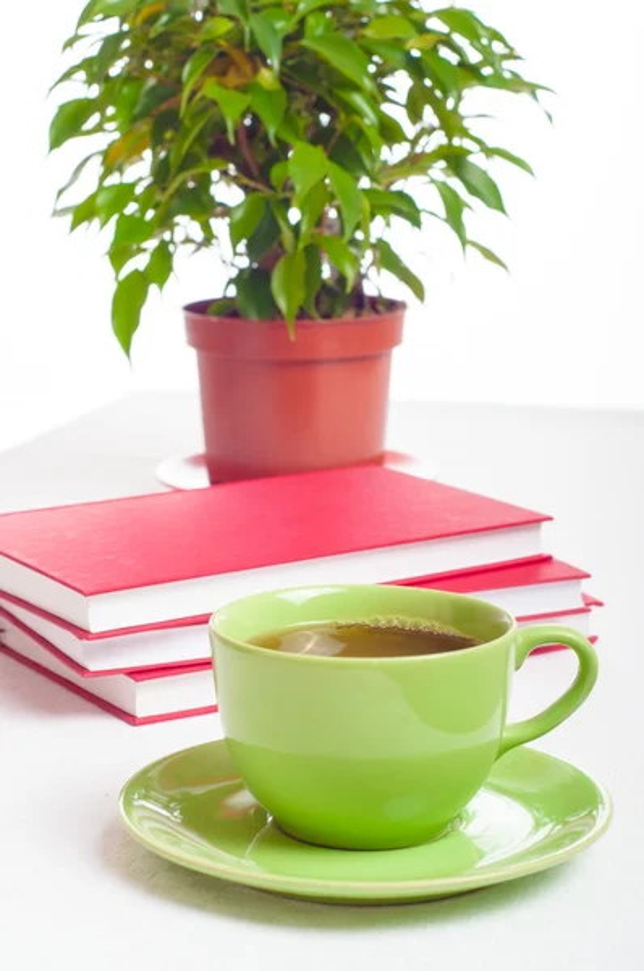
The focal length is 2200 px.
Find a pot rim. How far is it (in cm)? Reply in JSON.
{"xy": [280, 321], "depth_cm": 123.7}
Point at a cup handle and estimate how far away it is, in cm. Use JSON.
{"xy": [567, 696], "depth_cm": 71.7}
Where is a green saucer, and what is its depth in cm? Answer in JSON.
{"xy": [275, 863], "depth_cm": 67.0}
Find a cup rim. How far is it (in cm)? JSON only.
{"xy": [358, 661], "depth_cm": 66.2}
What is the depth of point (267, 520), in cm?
94.8
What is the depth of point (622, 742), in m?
0.819
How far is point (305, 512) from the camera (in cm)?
96.3
